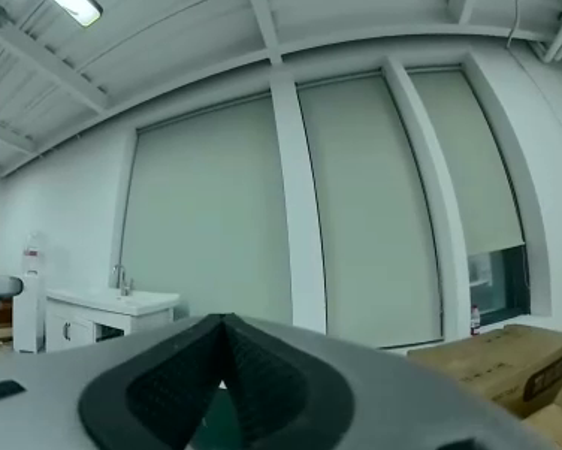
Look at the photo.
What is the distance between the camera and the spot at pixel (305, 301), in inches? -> Looks like 56.0 in.
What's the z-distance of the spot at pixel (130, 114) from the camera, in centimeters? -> The camera is 197.9 cm from the spot at pixel (130, 114).
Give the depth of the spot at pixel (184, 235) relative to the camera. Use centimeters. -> Its depth is about 177.4 cm.
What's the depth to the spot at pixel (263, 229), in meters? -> Approximately 1.680 m.
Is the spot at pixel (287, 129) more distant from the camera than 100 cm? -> yep
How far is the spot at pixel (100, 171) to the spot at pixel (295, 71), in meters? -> approx 2.234 m
